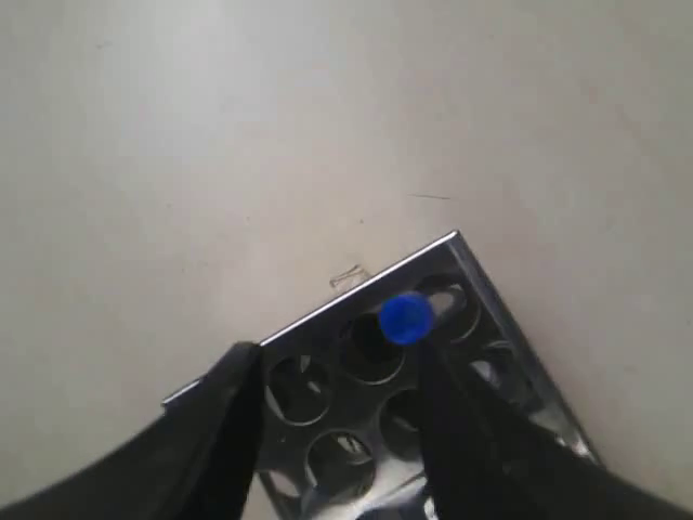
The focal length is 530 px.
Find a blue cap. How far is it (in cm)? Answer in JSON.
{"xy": [407, 316], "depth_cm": 13.0}
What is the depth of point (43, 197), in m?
0.278
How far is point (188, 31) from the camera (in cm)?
27.5
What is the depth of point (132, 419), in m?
0.260
